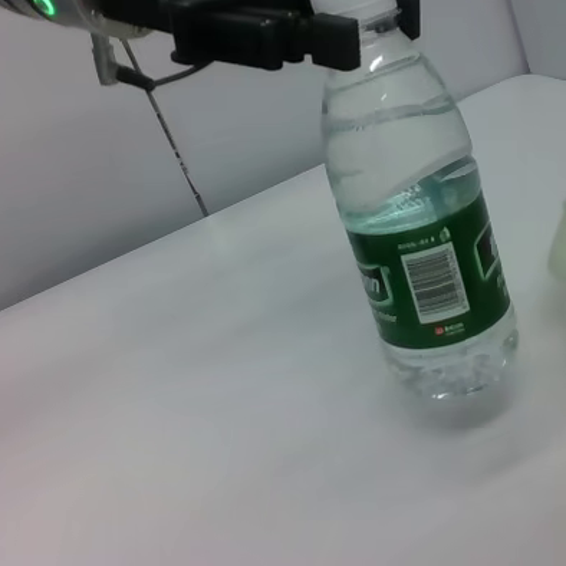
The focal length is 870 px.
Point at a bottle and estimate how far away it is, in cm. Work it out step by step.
Pixel: (400, 164)
Edges: (335, 201), (476, 165)
Apparent span = sqrt((476 - 335)**2 + (201 - 165)**2) = 146 px
Real span ~ 6.2 cm
Distance from the camera = focal length * real span / apparent span = 870 * 6.2 / 146 = 36.9 cm
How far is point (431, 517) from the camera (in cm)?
37.5
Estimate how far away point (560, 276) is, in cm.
40.8
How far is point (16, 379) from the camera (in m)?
0.630
